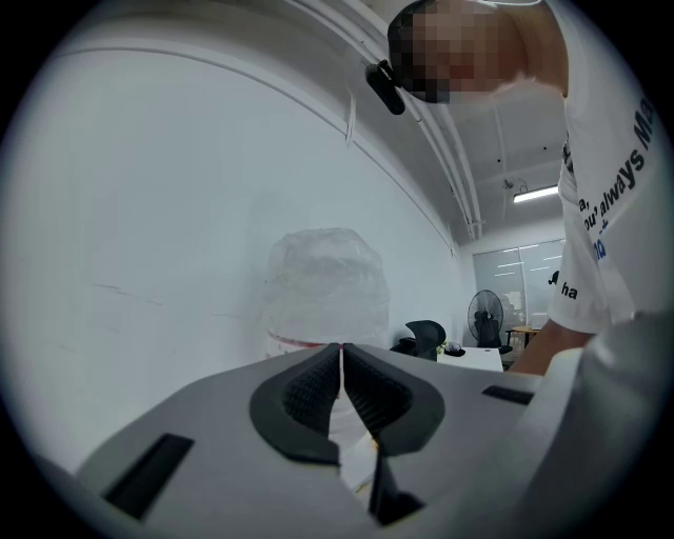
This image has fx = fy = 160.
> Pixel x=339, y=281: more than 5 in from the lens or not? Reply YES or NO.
YES
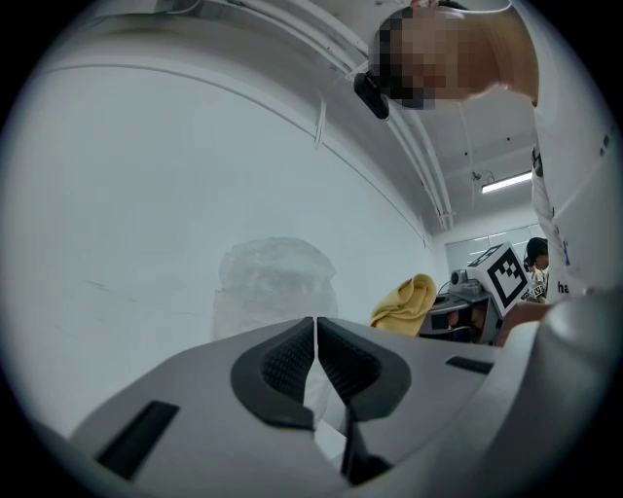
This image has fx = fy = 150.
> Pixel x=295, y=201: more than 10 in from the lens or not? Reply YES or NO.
YES
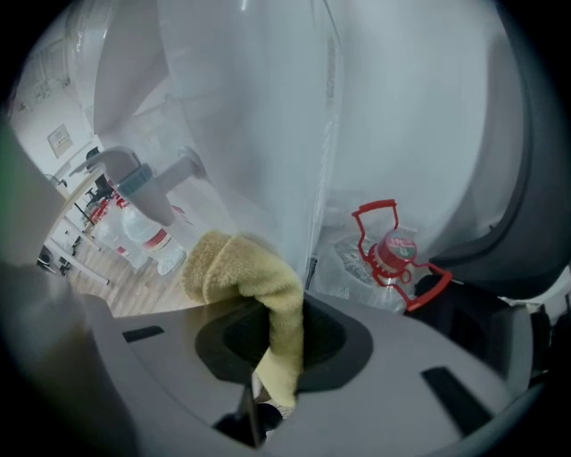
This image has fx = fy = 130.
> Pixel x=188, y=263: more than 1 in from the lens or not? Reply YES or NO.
YES
